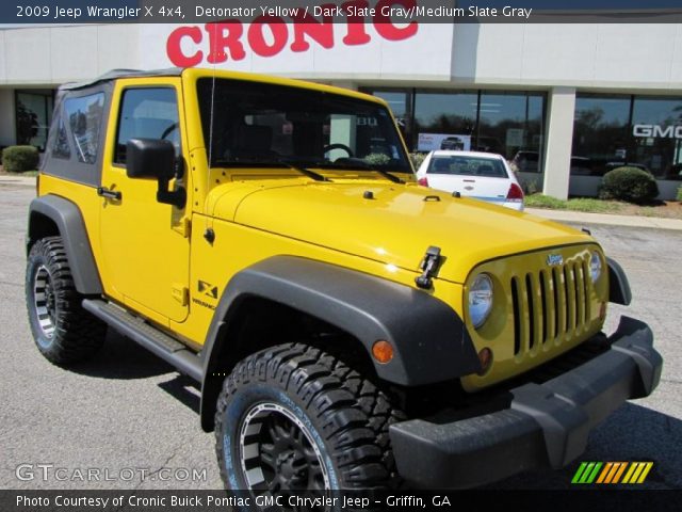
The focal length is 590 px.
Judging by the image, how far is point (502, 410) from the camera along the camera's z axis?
6.76 feet

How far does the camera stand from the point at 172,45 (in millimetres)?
18734

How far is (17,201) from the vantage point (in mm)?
14242

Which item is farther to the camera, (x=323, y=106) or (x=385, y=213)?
(x=323, y=106)

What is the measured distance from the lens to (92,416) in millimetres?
3480

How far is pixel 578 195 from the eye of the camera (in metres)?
19.3

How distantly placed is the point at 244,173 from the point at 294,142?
50cm

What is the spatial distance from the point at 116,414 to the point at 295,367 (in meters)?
1.86

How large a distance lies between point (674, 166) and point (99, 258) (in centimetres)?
1958

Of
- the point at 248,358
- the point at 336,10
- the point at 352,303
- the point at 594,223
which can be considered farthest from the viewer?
the point at 336,10

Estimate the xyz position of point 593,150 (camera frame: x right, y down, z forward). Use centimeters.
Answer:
(819, -341, 1930)

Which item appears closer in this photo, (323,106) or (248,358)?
(248,358)

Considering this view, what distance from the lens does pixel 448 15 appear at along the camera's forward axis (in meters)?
17.0

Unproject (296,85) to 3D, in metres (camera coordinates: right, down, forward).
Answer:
(-0.26, -1.00, 3.50)

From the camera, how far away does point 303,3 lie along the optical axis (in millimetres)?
17625

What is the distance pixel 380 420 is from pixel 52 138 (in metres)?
3.74

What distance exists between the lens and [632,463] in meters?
3.06

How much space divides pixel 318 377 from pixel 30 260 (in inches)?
125

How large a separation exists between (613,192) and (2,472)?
1776 cm

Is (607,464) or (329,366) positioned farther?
(607,464)

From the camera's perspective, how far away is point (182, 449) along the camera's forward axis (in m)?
3.17

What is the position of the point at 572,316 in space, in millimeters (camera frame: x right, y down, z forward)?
(1007, 262, 2578)

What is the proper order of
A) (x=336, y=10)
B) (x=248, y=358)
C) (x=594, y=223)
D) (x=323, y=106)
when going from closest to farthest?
(x=248, y=358)
(x=323, y=106)
(x=594, y=223)
(x=336, y=10)
